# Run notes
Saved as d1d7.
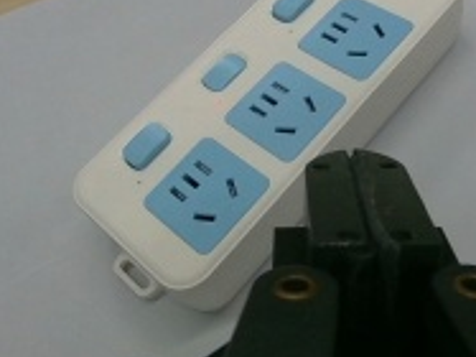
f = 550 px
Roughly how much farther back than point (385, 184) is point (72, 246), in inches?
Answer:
approx. 5.3 inches
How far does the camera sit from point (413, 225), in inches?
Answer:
approx. 3.2 inches
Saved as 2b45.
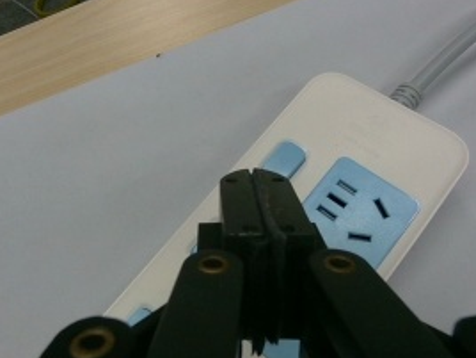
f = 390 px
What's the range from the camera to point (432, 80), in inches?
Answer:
approx. 7.0 inches
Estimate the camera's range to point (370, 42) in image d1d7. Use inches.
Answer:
approx. 8.1 inches
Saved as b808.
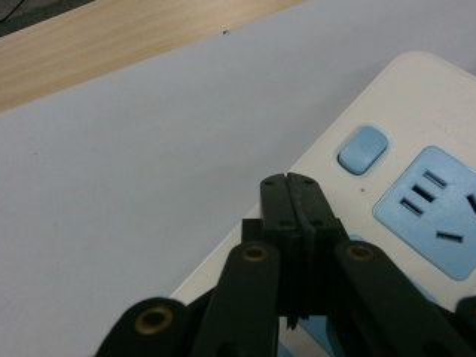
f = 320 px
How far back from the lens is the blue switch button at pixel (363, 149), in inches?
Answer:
approx. 4.4 inches
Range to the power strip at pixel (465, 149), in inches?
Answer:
approx. 4.1 inches
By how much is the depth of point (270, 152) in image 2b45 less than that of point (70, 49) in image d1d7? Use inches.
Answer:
5.5 inches
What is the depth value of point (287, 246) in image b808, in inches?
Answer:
approx. 3.0 inches
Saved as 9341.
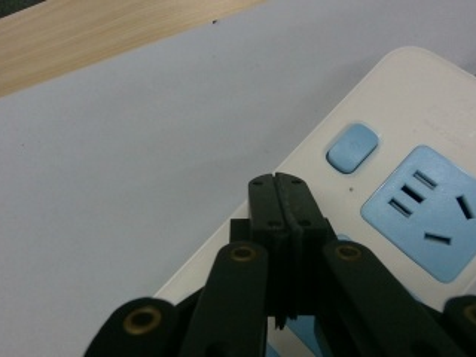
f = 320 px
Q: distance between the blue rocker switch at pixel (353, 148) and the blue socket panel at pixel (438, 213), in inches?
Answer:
approx. 1.3 inches
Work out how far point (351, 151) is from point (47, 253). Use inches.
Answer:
approx. 5.8 inches
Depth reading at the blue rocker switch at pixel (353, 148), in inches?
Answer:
approx. 4.4 inches
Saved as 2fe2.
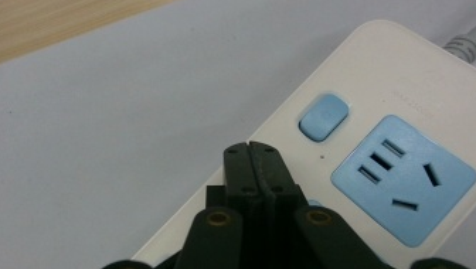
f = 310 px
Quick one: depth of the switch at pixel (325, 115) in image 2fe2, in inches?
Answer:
approx. 4.5 inches
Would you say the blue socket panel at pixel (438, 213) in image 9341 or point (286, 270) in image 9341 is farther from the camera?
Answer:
the blue socket panel at pixel (438, 213) in image 9341
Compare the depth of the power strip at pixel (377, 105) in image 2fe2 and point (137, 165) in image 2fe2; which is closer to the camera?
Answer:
the power strip at pixel (377, 105) in image 2fe2
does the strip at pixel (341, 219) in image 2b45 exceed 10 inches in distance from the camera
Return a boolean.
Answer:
false
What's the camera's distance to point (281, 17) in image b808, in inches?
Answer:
approx. 7.2 inches
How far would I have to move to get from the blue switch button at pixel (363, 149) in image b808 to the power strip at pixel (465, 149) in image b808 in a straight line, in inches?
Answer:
approx. 1.3 inches
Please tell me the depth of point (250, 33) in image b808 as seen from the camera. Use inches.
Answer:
approx. 7.2 inches
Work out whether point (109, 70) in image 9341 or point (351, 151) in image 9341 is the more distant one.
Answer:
point (109, 70) in image 9341
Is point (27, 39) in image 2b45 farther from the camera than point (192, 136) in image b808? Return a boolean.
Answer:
true
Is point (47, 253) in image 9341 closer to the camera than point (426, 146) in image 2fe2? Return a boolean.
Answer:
false
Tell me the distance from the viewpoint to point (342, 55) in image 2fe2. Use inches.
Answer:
approx. 4.9 inches
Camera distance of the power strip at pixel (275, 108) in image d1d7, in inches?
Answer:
approx. 8.0 inches
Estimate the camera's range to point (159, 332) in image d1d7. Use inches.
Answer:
approx. 8.1 inches
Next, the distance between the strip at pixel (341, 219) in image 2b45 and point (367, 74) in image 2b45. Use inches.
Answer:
approx. 3.8 inches
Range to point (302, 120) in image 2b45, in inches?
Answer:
approx. 6.4 inches
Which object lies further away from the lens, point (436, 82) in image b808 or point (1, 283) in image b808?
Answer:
point (1, 283) in image b808
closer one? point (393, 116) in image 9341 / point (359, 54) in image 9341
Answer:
point (393, 116) in image 9341
